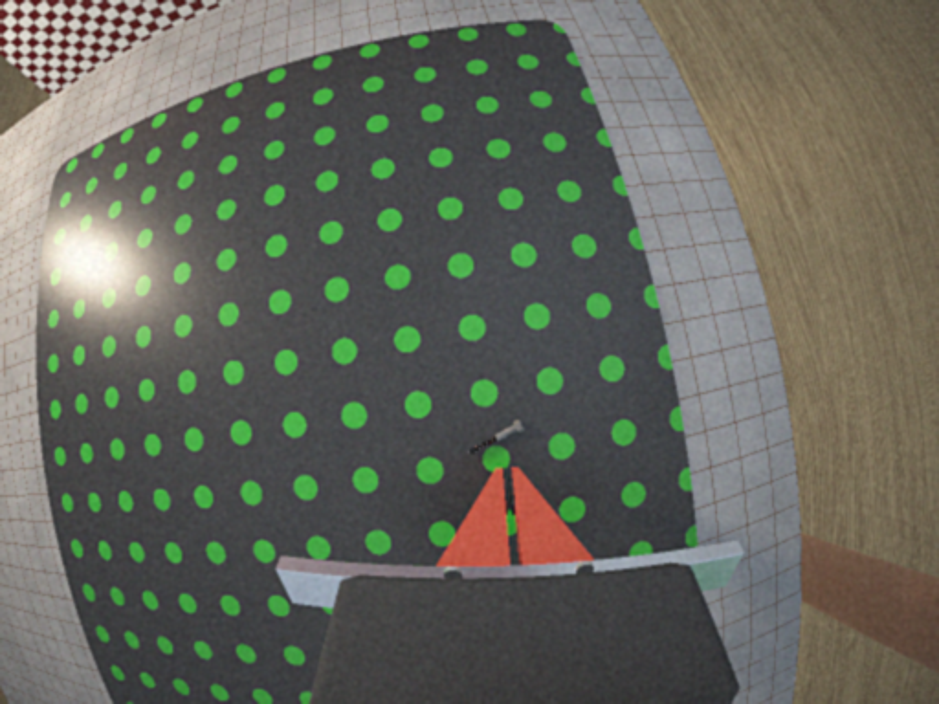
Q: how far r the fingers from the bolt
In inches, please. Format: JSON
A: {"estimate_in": 1.2}
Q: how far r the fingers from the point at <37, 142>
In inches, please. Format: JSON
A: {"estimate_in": 17.4}
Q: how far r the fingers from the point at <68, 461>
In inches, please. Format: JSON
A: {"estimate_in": 10.2}
